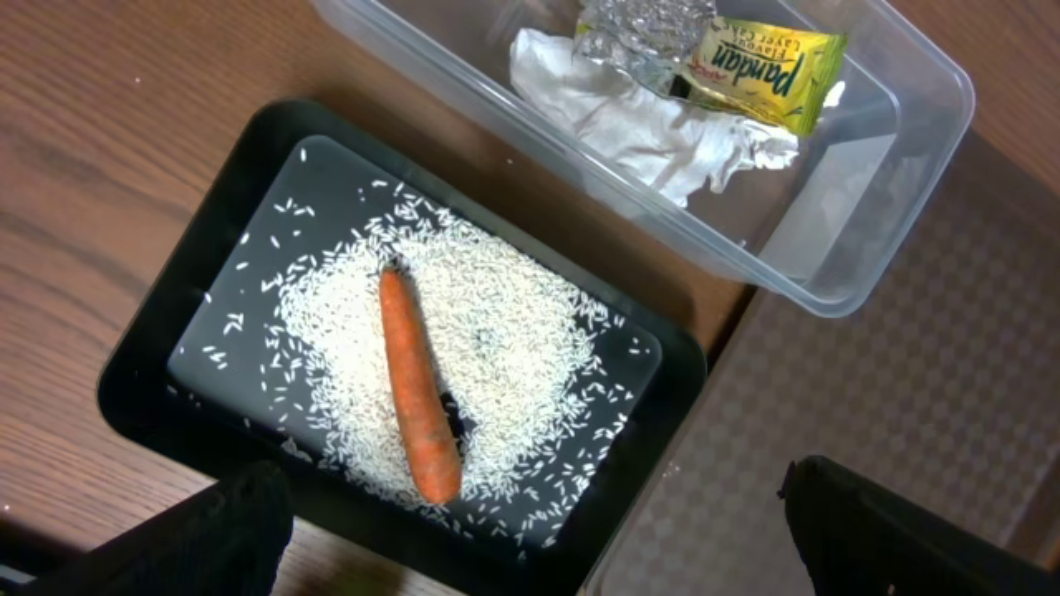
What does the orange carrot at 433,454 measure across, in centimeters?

about 2.2 cm

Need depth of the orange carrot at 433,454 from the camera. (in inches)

about 11.5 in

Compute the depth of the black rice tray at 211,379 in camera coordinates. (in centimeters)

about 29.6 cm

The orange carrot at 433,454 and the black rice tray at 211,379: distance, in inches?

about 5.1 in

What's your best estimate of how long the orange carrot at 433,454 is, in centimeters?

about 13.2 cm

